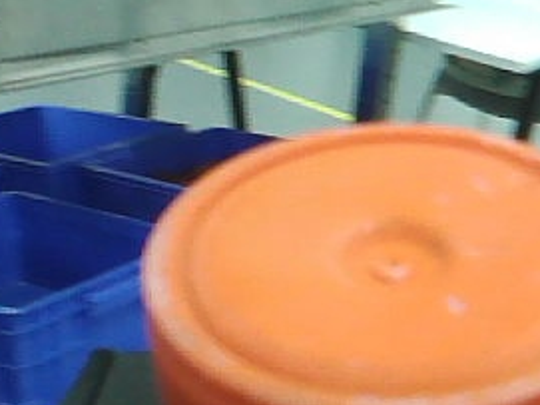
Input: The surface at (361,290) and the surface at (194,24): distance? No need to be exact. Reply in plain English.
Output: About 1059 millimeters.
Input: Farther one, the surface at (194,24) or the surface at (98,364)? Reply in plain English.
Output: The surface at (194,24) is the more distant one.
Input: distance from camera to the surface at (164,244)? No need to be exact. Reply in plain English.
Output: Roughly 91 millimeters.
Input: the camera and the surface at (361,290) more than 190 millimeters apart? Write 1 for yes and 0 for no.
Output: 0
